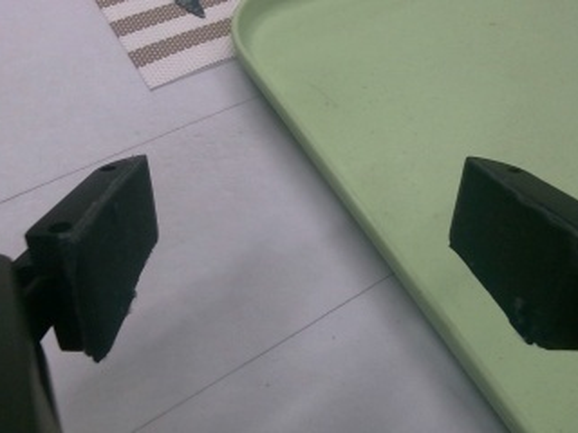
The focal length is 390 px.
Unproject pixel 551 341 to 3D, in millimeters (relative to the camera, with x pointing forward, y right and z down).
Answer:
(77, 51, 24)

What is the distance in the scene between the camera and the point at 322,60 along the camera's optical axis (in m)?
0.177

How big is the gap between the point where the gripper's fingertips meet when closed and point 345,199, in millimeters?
38

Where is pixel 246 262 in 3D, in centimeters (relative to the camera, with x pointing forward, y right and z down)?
(13.8, -1.5, 1.6)

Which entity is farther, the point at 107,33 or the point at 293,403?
the point at 107,33

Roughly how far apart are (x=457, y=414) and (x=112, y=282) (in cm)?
11.1

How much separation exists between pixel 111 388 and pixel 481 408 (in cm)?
11.7

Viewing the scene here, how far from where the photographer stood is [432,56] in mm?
178

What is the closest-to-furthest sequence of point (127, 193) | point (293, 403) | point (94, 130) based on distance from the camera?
point (127, 193)
point (293, 403)
point (94, 130)

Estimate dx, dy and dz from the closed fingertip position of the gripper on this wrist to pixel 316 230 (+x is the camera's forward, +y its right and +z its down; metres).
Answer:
(0.037, 0.008, 0.010)

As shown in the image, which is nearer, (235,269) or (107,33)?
(235,269)

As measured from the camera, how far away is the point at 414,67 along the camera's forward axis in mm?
174

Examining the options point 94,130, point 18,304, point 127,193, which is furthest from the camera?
point 94,130

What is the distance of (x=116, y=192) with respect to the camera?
0.082 metres

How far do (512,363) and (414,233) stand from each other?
0.053 m

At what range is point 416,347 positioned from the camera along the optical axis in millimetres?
131

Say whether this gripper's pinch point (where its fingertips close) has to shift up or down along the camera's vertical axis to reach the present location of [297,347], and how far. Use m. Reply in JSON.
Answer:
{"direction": "down", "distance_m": 0.048}

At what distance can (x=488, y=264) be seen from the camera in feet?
0.301

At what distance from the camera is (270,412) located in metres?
0.121

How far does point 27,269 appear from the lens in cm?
7.1

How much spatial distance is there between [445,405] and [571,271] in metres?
0.073

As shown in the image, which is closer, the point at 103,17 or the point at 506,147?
the point at 506,147

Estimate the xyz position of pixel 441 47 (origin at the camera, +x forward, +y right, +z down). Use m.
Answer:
(0.180, 0.070, -0.077)

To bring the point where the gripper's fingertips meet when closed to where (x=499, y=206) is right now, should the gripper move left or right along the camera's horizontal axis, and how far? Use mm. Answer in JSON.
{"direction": "right", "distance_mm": 44}

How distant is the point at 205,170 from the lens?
15.2 centimetres

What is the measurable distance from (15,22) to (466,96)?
21.0 cm
